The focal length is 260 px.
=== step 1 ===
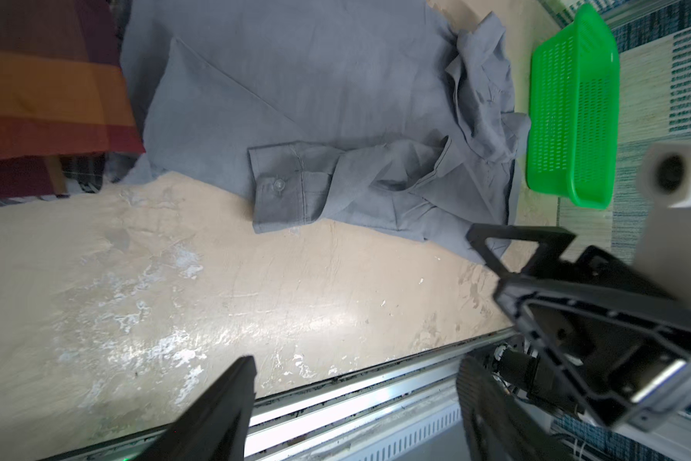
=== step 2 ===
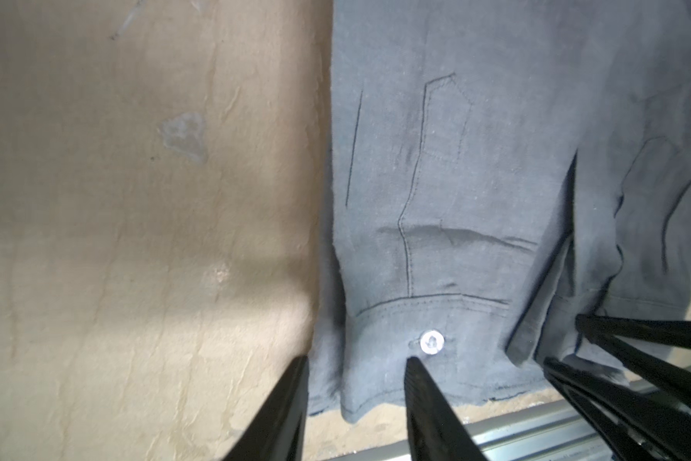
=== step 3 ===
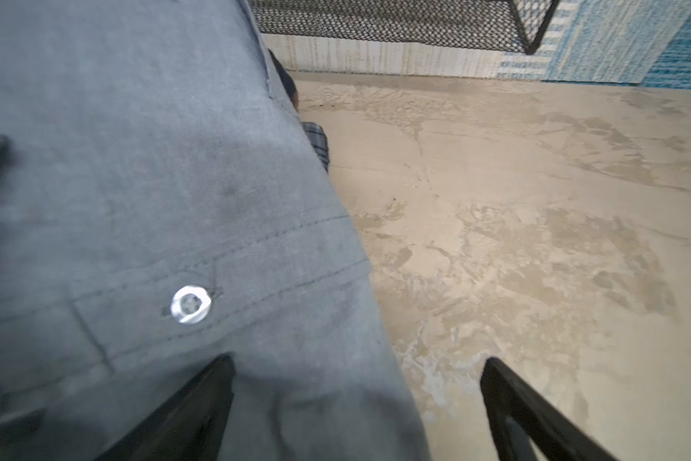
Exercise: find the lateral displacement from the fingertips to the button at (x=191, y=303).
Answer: 2.1 inches left
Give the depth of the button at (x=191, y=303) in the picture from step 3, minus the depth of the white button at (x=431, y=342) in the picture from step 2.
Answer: -1.9 inches
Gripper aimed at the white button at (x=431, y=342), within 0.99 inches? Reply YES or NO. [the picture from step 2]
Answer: NO
